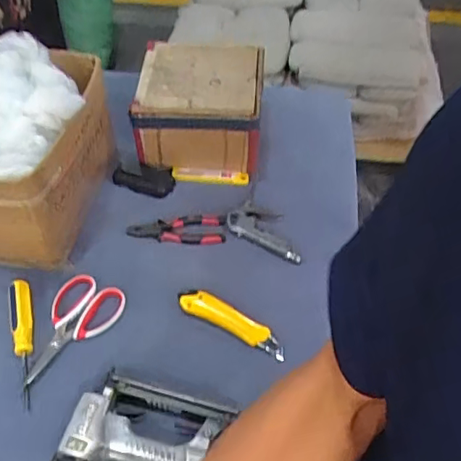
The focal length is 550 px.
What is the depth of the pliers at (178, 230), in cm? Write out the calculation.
Edge pixels: (126, 233), (224, 233)
Actual size across the line of sight ≈ 15.7 cm
Apparent size = 224 − 126 = 98 px
Distance from the camera = focal length × actual size ÷ apparent size = 550 × 15.7 ÷ 98 = 88.1 cm
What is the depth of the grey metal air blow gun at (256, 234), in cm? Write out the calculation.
Edge pixels: (225, 220), (301, 256)
Actual size across the line of sight ≈ 13.2 cm
Apparent size = √((301 − 225)² + (256 − 220)²) = 84 px
Distance from the camera = focal length × actual size ÷ apparent size = 550 × 13.2 ÷ 84 = 86.4 cm
